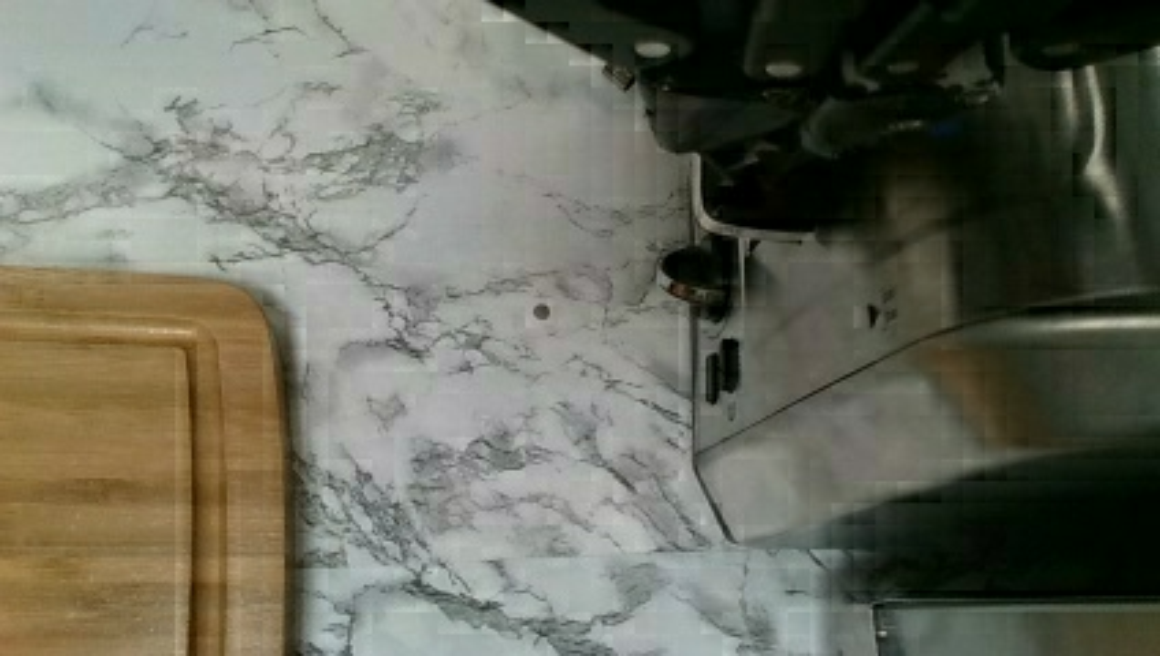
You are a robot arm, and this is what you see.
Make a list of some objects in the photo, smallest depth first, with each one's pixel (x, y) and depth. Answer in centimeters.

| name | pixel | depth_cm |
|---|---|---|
| stainless steel appliance | [964, 343] | 15.1 |
| wooden cutting board | [143, 471] | 25.1 |

